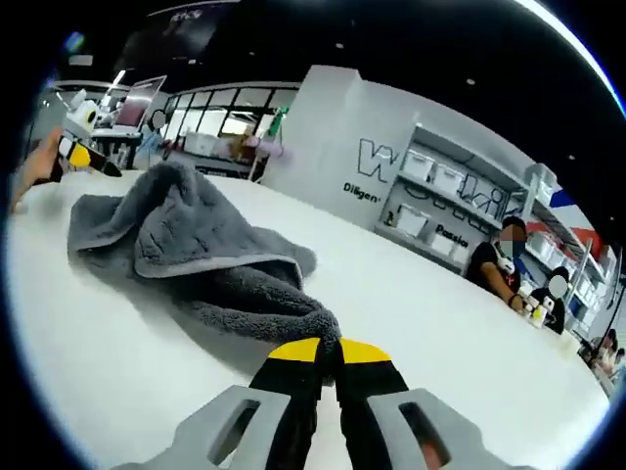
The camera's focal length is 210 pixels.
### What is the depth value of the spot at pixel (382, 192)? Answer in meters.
2.48 meters

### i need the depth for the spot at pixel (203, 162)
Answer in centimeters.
189 centimeters

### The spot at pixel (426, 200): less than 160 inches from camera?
yes

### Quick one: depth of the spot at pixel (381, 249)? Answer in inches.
26 inches

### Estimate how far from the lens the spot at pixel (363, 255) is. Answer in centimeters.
51 centimeters

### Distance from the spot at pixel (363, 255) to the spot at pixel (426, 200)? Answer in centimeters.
224 centimeters

